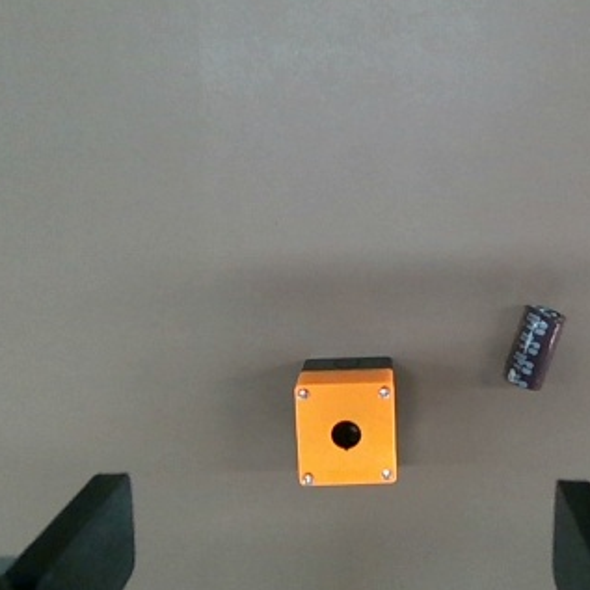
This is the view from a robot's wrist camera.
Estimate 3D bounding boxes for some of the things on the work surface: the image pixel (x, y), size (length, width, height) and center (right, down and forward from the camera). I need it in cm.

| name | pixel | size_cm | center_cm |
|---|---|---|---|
| orange box | [343, 408] | [8.2, 7.1, 6.1] | [4.1, 8.9, 55.8] |
| black cylindrical capacitor | [529, 358] | [6.2, 2.8, 2.6] | [18.3, 3.9, 54.6] |

